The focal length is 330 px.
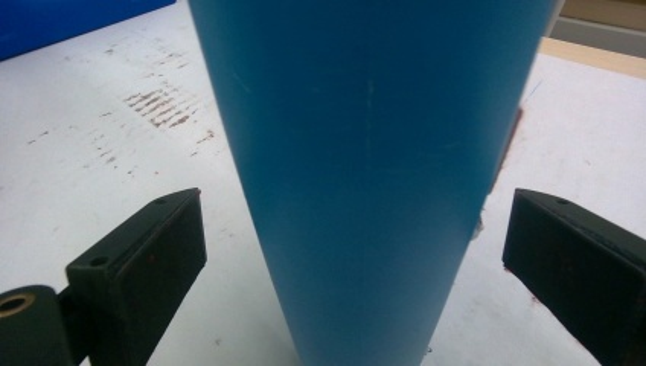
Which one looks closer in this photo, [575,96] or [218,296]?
[218,296]

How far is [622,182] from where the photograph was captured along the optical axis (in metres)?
0.213

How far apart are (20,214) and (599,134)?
0.415 meters

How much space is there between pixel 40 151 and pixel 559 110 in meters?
0.420

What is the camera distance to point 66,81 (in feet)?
1.108

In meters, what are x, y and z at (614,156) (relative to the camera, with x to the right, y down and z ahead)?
(0.203, -0.018, 0.229)

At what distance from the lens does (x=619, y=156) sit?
0.749ft

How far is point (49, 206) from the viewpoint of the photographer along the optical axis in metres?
0.227

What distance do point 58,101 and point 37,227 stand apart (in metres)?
0.157

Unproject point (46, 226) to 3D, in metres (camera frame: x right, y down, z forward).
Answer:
(-0.182, 0.029, 0.217)

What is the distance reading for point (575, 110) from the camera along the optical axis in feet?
0.863

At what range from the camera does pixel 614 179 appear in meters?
0.216

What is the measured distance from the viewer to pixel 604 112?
0.849 ft

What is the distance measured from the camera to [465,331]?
16.3cm

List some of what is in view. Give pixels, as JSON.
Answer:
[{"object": "bottle", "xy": [366, 176]}]
